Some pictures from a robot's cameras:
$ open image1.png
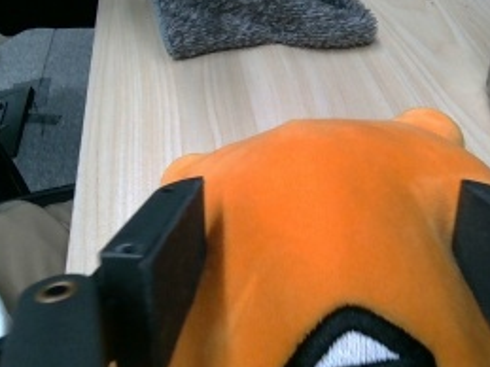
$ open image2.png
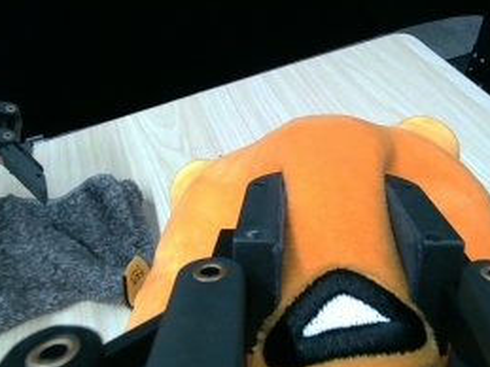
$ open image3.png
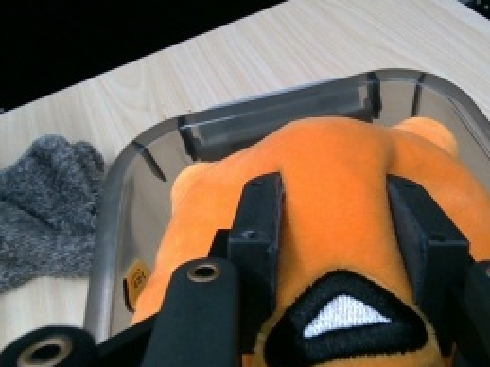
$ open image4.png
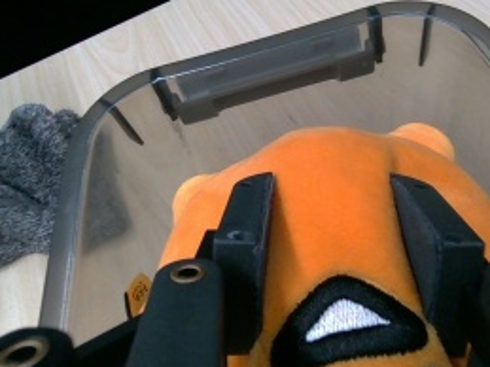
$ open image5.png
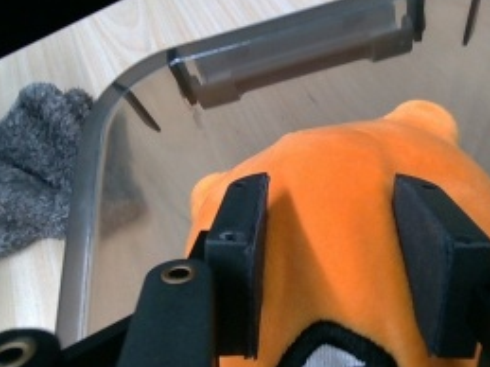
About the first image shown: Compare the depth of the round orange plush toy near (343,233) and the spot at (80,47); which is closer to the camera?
The round orange plush toy near (343,233)

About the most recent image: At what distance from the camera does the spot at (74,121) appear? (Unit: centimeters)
29.2 cm

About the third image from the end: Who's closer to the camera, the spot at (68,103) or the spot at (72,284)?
The spot at (72,284)

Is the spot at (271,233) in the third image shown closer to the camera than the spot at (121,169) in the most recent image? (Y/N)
Y

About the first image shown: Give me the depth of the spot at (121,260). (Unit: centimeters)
6.6 cm

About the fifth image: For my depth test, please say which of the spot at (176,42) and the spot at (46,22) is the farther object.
The spot at (46,22)

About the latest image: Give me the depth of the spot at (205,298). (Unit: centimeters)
6.4 cm

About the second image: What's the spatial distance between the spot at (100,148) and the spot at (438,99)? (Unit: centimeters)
39.0 cm

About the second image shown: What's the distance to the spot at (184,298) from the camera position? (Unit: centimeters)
6.5 cm

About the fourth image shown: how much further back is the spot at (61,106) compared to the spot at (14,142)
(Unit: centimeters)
7.8 cm

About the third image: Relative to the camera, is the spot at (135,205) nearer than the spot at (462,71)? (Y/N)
Y

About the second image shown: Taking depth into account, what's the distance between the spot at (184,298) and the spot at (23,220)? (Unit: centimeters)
33.4 cm

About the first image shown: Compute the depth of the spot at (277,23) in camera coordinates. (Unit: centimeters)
28.4 cm

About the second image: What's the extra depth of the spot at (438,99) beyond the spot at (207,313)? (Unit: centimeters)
39.8 cm

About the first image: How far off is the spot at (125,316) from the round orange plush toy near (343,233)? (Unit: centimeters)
4.4 cm

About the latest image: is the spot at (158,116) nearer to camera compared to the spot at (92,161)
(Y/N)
N

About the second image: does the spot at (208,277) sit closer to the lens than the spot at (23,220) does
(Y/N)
Y

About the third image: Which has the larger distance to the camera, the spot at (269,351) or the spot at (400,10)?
The spot at (400,10)

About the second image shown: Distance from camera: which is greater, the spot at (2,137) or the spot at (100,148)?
The spot at (100,148)

